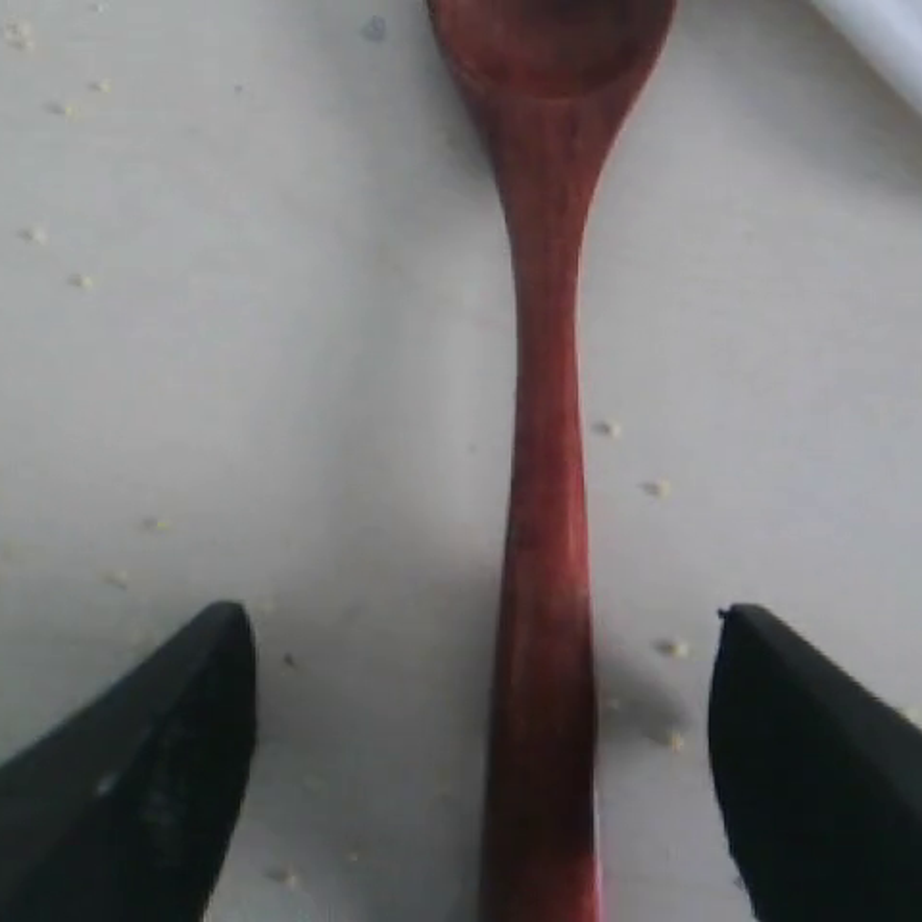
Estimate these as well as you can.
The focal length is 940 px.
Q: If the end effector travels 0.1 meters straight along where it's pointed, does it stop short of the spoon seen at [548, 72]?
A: No.
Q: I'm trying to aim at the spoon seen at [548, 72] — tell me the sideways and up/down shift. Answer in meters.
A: right 0.01 and up 0.07
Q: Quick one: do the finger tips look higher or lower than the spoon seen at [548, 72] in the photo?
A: Lower.
